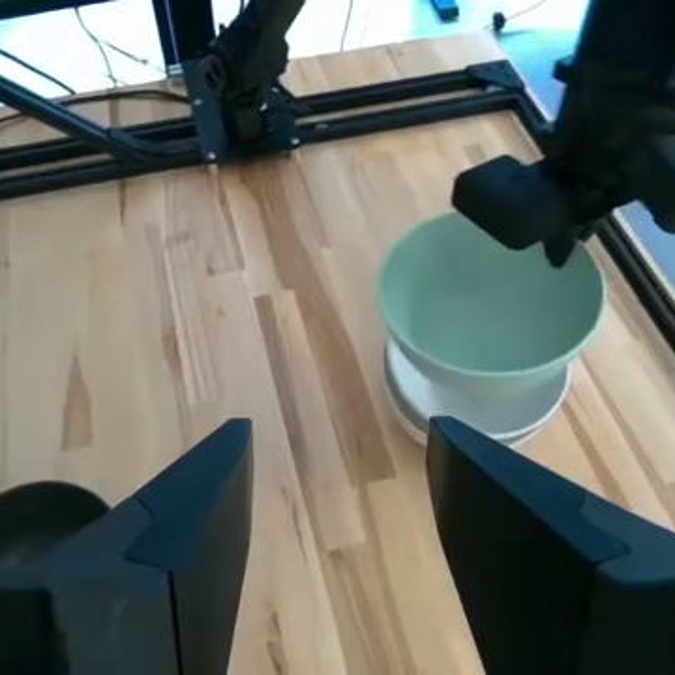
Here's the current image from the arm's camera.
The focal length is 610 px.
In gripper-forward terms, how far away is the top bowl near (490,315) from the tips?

Approximately 0.368 m.

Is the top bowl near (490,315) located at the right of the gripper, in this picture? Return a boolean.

True

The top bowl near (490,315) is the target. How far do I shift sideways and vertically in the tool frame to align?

Right by 0.149 m, then down by 0.099 m.

